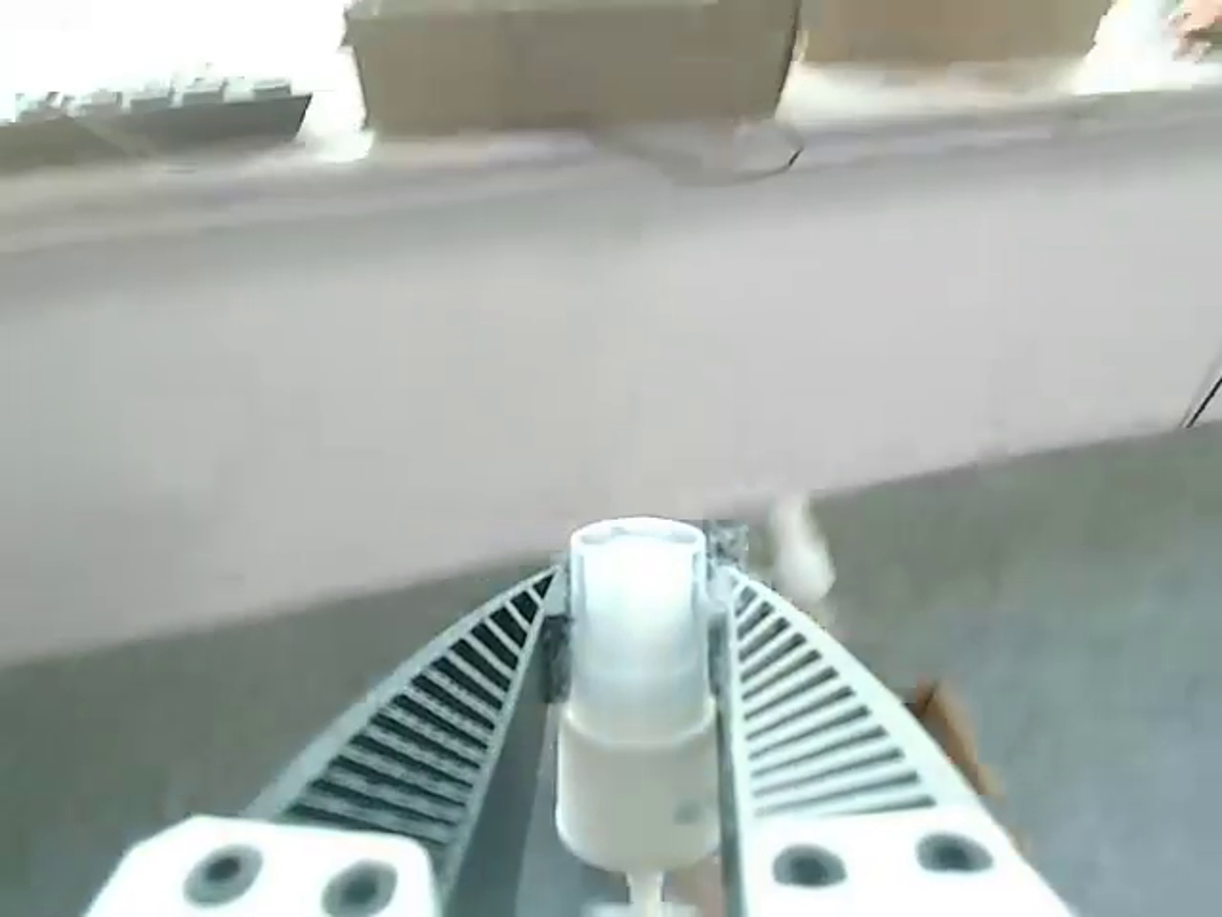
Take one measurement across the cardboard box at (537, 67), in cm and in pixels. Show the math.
True size ~ 17.9 cm
Edges: (358, 67), (787, 67)
Size in pixels = 787 - 358 = 429 px
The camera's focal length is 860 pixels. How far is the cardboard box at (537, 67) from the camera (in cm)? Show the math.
Distance = focal length * true size / size in pixels = 860 * 17.9 / 429 = 35.9 cm
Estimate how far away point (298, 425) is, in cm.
46.8
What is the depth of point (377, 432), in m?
0.484
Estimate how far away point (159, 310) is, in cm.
41.3
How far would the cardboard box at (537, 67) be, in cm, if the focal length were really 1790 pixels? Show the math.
Distance = focal length * true size / size in pixels = 1790 * 17.9 / 429 = 74.7 cm
